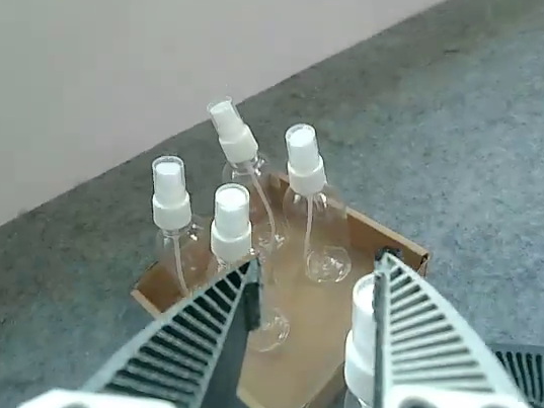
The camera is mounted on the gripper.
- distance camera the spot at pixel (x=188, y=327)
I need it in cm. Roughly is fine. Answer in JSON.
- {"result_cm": 10}
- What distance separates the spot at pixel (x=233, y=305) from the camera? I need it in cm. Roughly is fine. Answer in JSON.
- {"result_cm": 11}
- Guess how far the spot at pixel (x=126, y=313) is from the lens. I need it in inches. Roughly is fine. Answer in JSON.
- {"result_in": 15}
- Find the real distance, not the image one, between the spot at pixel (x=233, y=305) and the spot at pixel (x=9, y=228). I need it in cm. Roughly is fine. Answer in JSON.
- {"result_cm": 44}
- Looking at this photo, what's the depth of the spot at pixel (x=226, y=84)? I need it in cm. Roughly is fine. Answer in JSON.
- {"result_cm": 52}
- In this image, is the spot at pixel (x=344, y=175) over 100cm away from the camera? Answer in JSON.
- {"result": false}
